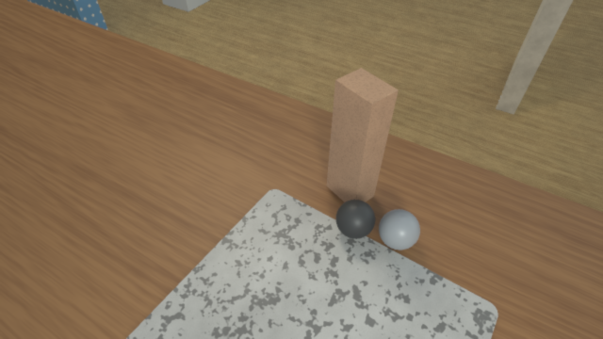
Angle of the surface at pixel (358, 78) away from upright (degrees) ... 90
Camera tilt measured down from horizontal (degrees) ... 46
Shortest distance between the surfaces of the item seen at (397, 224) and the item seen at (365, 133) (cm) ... 3.6
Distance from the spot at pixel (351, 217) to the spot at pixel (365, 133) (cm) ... 8.3
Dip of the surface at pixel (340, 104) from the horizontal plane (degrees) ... 90
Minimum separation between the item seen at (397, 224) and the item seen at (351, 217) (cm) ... 0.4
